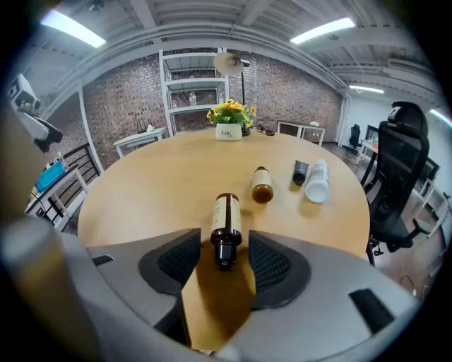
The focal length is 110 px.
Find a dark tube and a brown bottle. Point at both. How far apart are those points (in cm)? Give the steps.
Dark tube: pixel (300, 172), depth ≈ 17.1 cm
Brown bottle: pixel (227, 225), depth ≈ 9.5 cm
Difference in the image plane ≈ 14.8 cm
Depth difference = 17.1 - 9.5 = 7.6 cm
Distance = √(difference in the image plane² + depth difference²) = √(14.8² + 7.6²) = 16.6 cm
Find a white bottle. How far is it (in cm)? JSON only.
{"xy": [318, 182], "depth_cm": 13.1}
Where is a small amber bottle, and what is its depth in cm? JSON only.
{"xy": [263, 186], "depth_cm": 14.2}
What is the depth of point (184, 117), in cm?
196.9
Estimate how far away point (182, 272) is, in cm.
6.6
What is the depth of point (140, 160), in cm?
35.8
